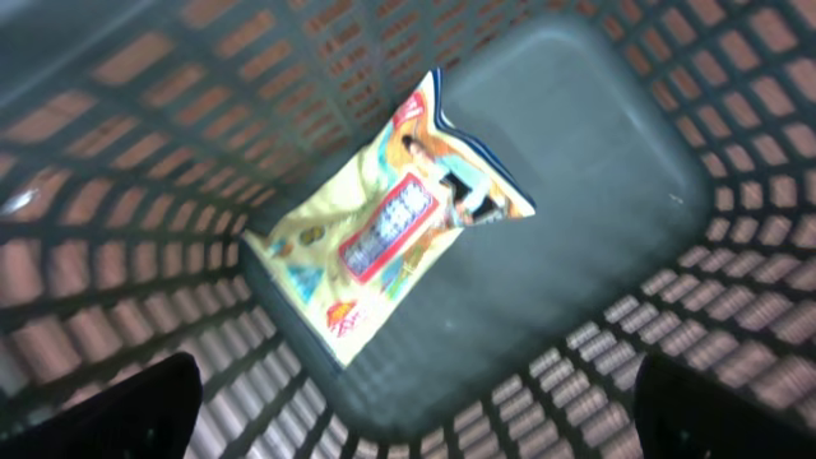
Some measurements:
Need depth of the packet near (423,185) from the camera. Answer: Approx. 29.5 centimeters.
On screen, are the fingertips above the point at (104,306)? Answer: No.
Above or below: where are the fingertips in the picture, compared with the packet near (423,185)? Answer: Below.
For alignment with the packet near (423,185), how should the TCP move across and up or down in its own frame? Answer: Right by 1.1 centimeters, down by 2.9 centimeters.
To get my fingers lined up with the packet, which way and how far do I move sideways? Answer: Right by 1.1 centimeters.
